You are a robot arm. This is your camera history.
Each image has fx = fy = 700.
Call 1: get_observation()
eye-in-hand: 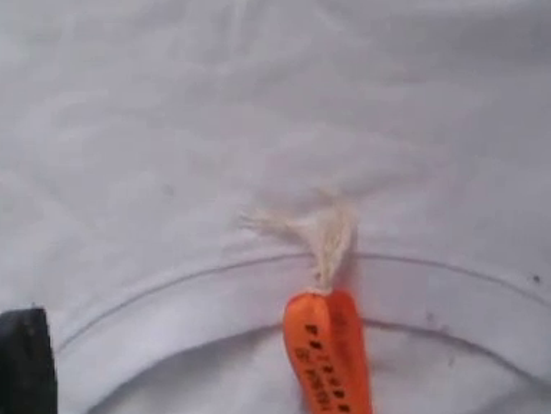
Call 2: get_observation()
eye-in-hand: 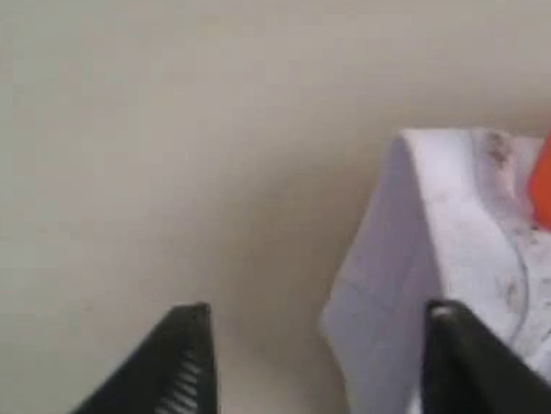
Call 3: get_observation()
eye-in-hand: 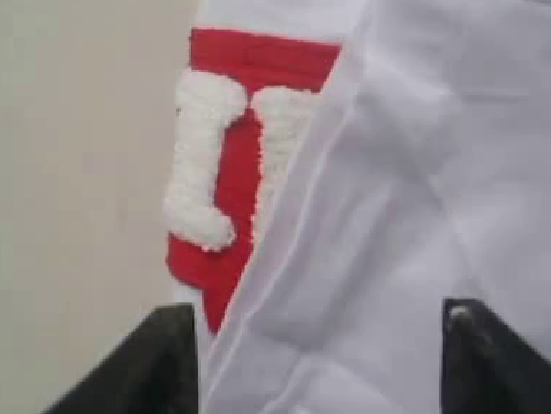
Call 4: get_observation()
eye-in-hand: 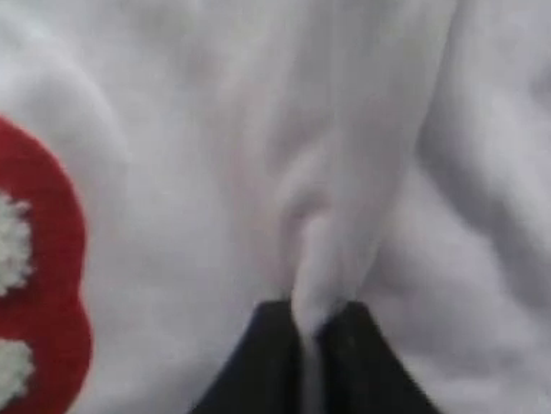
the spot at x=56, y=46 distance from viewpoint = 13.5 centimetres
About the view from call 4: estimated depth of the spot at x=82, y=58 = 13.5 centimetres
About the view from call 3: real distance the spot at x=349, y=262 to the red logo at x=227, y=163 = 3.9 centimetres
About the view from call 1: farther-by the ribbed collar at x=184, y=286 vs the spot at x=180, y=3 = 2.5 centimetres
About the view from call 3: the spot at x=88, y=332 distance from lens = 26.5 centimetres
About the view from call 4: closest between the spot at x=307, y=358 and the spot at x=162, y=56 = the spot at x=307, y=358
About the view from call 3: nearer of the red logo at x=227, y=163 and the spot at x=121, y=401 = the spot at x=121, y=401
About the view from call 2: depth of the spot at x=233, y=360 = 19.1 centimetres
